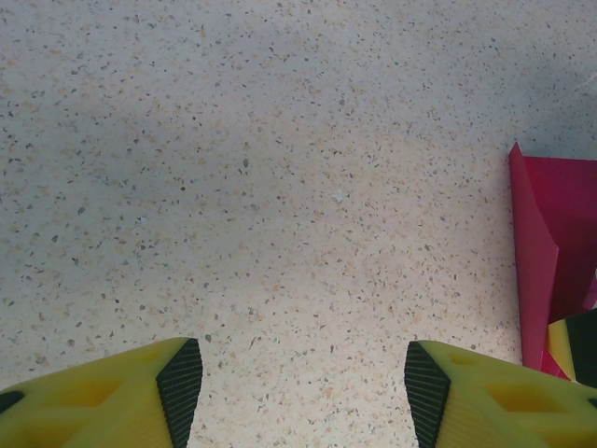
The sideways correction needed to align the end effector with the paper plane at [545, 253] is sixteen centimetres to the right.
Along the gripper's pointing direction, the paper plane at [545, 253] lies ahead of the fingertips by fourteen centimetres.
